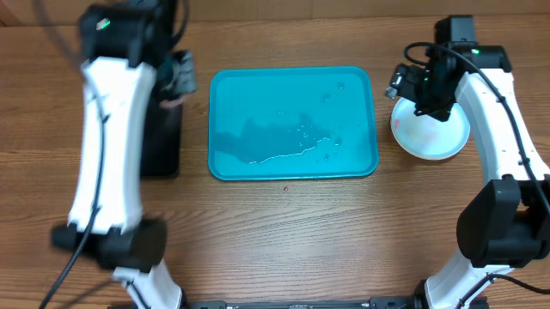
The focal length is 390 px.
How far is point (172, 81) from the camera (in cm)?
57.0
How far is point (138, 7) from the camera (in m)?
0.48
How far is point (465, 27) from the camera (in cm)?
62.4
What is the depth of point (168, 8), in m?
0.51
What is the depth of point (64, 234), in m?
0.42
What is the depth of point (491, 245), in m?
0.48
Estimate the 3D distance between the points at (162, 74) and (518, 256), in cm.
50.6
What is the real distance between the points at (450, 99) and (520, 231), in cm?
33.5
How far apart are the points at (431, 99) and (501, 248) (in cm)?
31.1
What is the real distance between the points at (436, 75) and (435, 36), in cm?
6.7
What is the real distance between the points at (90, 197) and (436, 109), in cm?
61.0
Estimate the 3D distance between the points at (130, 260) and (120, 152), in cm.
13.6
